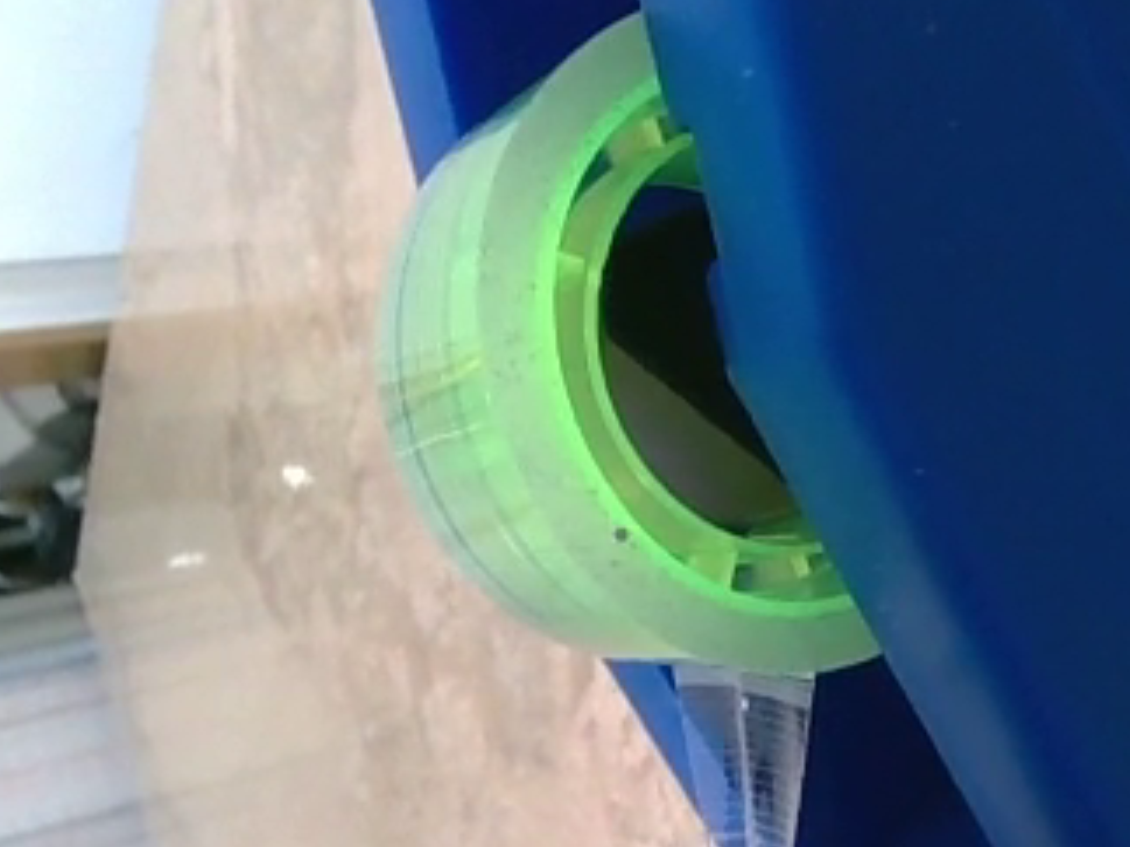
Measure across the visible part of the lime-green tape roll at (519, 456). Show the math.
True size ≈ 3.4 cm
Edge pixels: (483, 127), (674, 657)
Size in the image = sqrt((674 - 483)^2 + (657 - 127)^2) = 563 px
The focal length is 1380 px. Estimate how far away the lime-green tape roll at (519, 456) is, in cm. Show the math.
Distance from the camera = focal length * true size / size in the image = 1380 * 3.4 / 563 = 8.3 cm
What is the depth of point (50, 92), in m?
0.532
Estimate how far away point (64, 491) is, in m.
2.973
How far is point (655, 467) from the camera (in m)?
0.082
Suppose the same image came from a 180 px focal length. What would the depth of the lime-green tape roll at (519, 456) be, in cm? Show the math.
Distance from the camera = focal length * true size / size in the image = 180 * 3.4 / 563 = 1.1 cm
